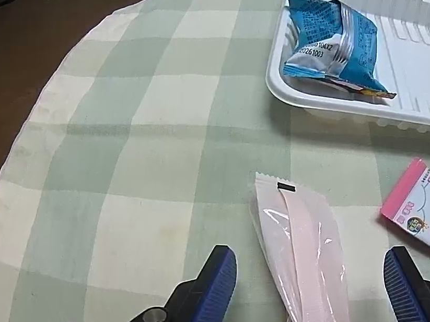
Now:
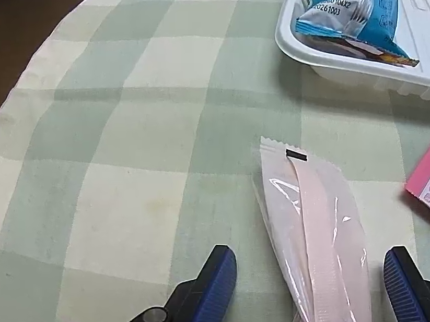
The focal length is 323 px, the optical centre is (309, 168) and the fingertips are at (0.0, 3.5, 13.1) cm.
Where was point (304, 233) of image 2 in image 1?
[293, 254]
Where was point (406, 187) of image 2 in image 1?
[381, 210]
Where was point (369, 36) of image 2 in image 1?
[349, 75]
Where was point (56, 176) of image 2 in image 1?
[75, 205]
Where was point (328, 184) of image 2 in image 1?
[313, 211]
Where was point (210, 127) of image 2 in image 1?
[211, 161]
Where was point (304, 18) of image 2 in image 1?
[291, 61]
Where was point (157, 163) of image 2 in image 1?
[165, 194]
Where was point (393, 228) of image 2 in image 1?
[370, 247]
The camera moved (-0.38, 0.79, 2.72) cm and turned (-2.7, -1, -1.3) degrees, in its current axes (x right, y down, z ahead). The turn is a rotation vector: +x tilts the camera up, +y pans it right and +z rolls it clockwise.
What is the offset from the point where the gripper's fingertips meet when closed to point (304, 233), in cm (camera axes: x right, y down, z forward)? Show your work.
In image 1: (293, 254)
Lens distortion: small
Corrected for the turn = (293, 254) rotated by (2.7, 1, 1.3) degrees = (297, 238)
Shift in x = 297 − 304 = -7 px, too small to triangulate
Estimated depth ≈ 11.8 cm
Right of the camera = (x − centre x) × depth ÷ focal length = (304 − 309) × 11.8 ÷ 323 = -0.2 cm
Down from the camera = (y − centre y) × depth ÷ focal length = (233 − 168) × 11.8 ÷ 323 = 2.4 cm
Offset = (right, down, depth) − fingertips = (-0.2, 2.4, 11.8) − (0.0, 3.5, 13.1) = (-0.2, -1.1, -1.3) cm
Would the fingertips close on that exact spot? maybe
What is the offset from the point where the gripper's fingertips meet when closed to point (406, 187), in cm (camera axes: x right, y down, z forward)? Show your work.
In image 1: (381, 210)
Lens distortion: small
Corrected for the turn = (381, 210) rotated by (2.7, 1, 1.3) degrees = (386, 196)
Shift in x = 386 − 406 = -20 px
Pixels from centre = 386 − 309 = 77 px
Depth = (focal length × move right − pixels from centre × move ahead) ÷ shift = (323 × (-0.38) − 77 × 2.72) ÷ (-20) = (-122.74 − 209.44) ÷ (-20) = -332.18 ÷ (-20) = 16.6 cm
Right of the camera = (x − centre x) × depth ÷ focal length = (406 − 309) × 16.6 ÷ 323 = 5.0 cm
Down from the camera = (y − centre y) × depth ÷ focal length = (187 − 168) × 16.6 ÷ 323 = 1.0 cm
Offset = (right, down, depth) − fingertips = (5.0, 1.0, 16.6) − (0.0, 3.5, 13.1) = (5.0, -2.5, 3.5) cm
Would the fingertips close on that exact spot? no
